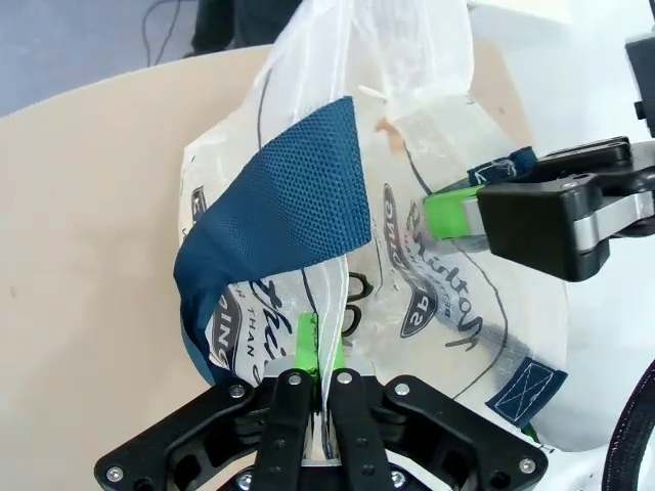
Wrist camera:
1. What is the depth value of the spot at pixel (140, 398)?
13.4 inches
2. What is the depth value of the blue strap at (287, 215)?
4.4 inches
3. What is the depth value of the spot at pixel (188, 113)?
15.0 inches
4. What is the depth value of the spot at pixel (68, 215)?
12.7 inches
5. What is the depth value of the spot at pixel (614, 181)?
3.3 inches
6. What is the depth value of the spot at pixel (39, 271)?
12.0 inches
